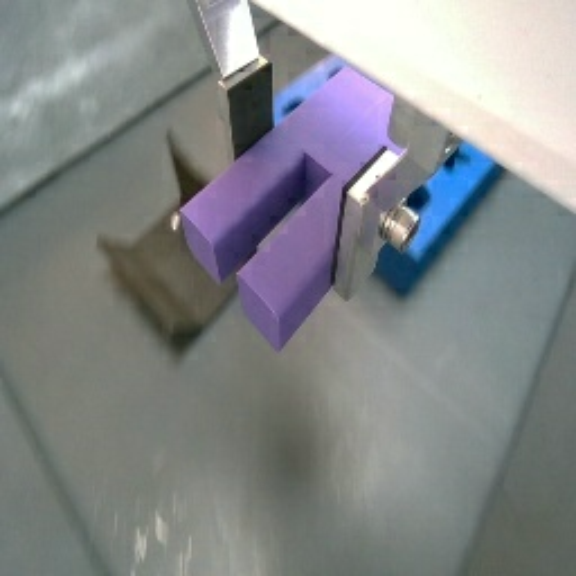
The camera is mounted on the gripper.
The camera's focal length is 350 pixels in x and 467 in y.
Input: Report the depth value at the spot at pixel 424,318. [mm] Just the number.
Output: 338
Input: What is the direct line distance between the spot at pixel 50,100 and the spot at pixel 424,318 in mm? Just the number.
Output: 483
Input: How far back from the lens is the spot at pixel 343,329 in mm? Just the number.
Output: 334
Input: the spot at pixel 347,329 or the spot at pixel 235,156 nearer to camera
Output: spot at pixel 235,156
Input: Estimate how far the spot at pixel 109,372 lies from the spot at pixel 347,329 in the physical scene. [mm] Just the number.
Output: 223
Input: What's the depth of the spot at pixel 109,372 in this frame in mm? Just the number.
Output: 319
